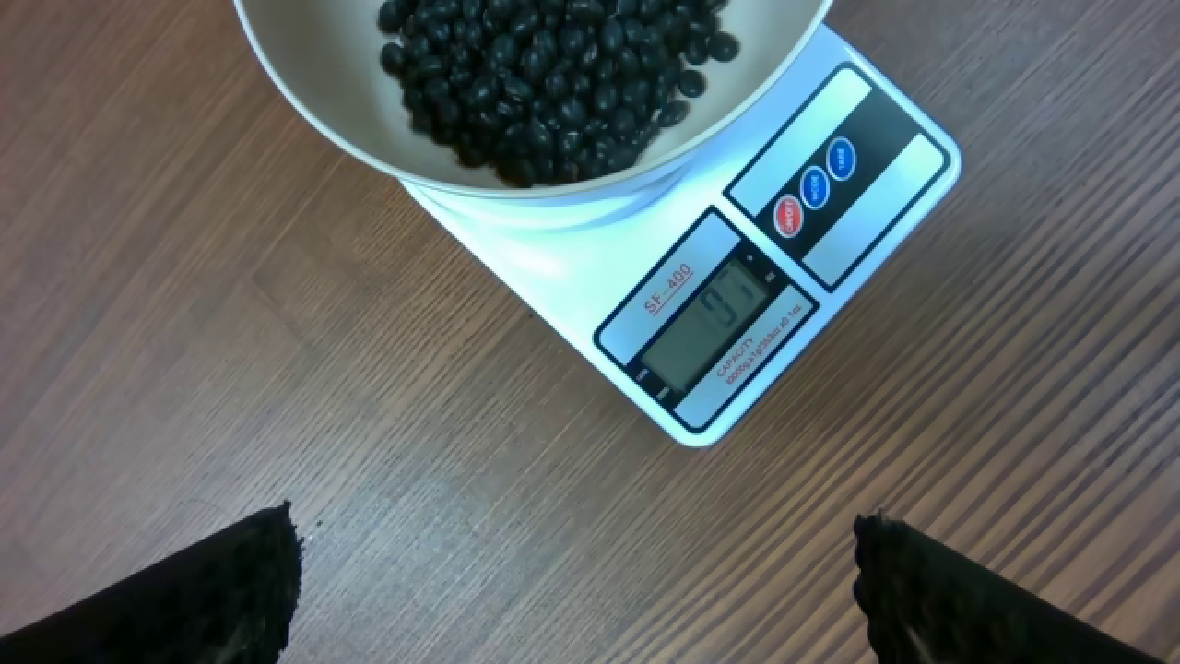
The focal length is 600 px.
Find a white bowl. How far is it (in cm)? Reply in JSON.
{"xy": [318, 39], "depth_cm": 18.6}
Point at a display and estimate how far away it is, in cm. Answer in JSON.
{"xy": [719, 312], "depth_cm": 22.3}
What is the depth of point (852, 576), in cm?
23.2
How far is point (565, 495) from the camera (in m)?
0.245
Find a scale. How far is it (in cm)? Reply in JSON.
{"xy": [690, 288], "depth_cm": 22.3}
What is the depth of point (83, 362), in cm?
27.0
